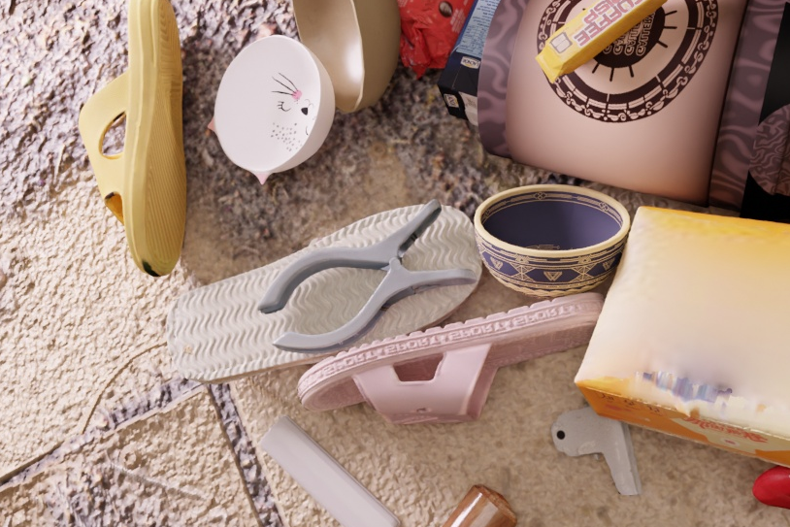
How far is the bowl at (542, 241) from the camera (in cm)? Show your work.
Opposite edges: (473, 224), (630, 224)
True size ≈ 11.9 cm
Apparent size = 630 - 473 = 157 px
Focal length ≈ 890 px
Depth = focal length · true size / apparent size = 890 · 11.9 / 157 = 67.5 cm
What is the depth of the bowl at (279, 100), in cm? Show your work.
Opposite edges: (225, 154), (319, 60)
True size ≈ 11.4 cm
Apparent size = √((319 - 225)² + (154 - 60)²) = 133 px
Depth = focal length · true size / apparent size = 890 · 11.4 / 133 = 76.3 cm
